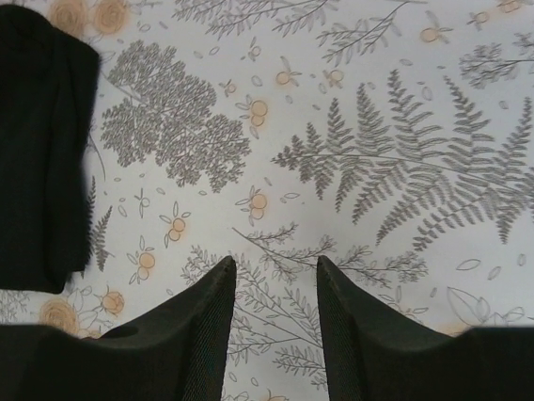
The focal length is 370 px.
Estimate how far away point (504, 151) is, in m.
0.20
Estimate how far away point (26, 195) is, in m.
0.26
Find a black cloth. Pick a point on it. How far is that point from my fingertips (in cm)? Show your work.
Where the fingertips would meet: at (275, 264), depth ≈ 14.9 cm
Black cloth: at (37, 72), depth ≈ 26.0 cm
Forward = object depth - fingertip depth = 26.0 - 14.9 = 11.1 cm
Right of the fingertips ≈ -17.0 cm
Down from the fingertips ≈ -12.2 cm
Straight-line distance = √(forward² + right² + down²) = √(11.1² + (-17.0)² + (-12.2)²) = 23.7 cm
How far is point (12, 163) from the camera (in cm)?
26.1
